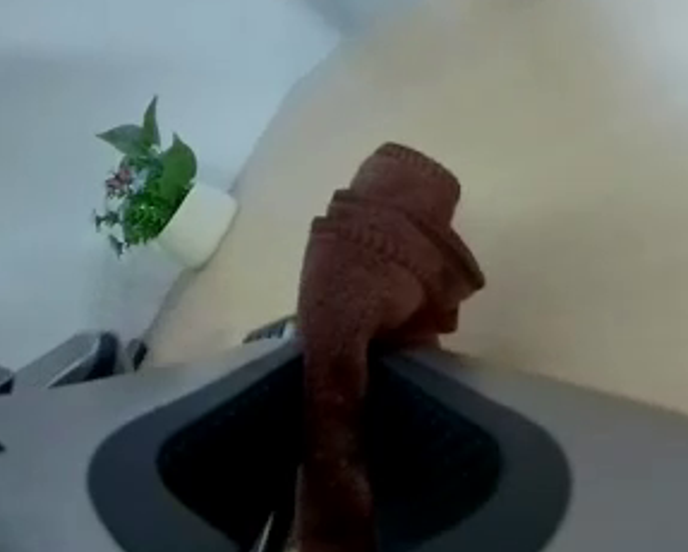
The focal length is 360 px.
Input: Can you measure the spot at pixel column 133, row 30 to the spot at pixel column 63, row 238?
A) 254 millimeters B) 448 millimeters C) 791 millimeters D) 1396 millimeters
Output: B
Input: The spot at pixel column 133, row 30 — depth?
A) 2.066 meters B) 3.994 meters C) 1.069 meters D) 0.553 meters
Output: D
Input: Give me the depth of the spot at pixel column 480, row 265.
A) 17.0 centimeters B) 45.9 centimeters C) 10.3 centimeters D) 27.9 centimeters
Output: A
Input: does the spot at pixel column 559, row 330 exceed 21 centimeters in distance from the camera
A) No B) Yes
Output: A
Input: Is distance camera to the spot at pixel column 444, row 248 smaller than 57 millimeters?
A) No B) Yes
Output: A
